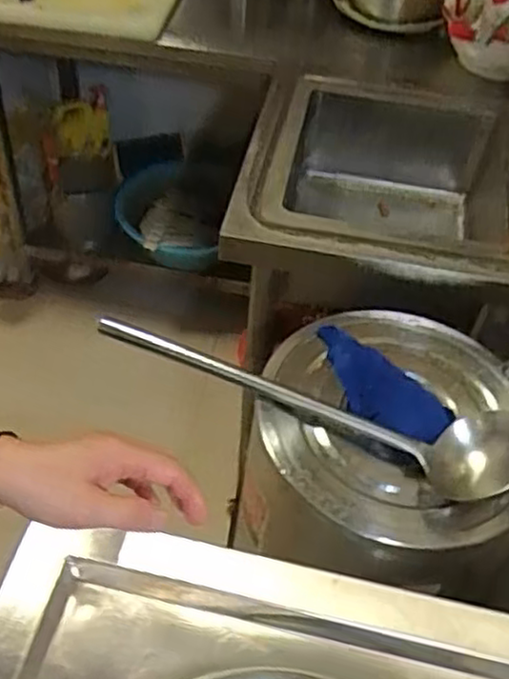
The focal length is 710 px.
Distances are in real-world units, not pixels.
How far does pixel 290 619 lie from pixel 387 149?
2.907 feet

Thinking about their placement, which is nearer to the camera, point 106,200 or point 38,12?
point 38,12

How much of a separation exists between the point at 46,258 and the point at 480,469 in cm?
129.3

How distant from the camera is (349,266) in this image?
931 mm

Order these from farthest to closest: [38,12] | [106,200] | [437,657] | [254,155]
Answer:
[106,200] → [38,12] → [254,155] → [437,657]

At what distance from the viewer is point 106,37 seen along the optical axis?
4.031 ft

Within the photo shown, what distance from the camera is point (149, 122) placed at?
1886 mm

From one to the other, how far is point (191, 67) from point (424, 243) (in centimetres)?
53.0

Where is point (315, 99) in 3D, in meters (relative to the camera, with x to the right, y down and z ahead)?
(0.098, -0.392, 1.193)

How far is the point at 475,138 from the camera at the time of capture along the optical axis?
47.44 inches

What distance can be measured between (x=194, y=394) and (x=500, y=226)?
842 mm

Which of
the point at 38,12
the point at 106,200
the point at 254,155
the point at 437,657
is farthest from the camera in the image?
the point at 106,200

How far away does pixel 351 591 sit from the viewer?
615 mm

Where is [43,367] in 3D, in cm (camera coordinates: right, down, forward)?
(-55.1, 7.3, 184.3)

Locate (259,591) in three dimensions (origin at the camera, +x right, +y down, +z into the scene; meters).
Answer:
(0.005, 0.222, 0.618)

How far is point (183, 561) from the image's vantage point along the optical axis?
0.625 metres

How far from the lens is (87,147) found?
71.33 inches

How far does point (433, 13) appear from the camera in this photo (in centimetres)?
123.0

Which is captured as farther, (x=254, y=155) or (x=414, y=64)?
(x=414, y=64)

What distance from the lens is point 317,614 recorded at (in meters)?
0.605

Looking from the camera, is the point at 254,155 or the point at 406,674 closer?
the point at 406,674

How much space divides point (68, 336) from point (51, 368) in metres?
0.099

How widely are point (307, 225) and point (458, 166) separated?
1.365ft
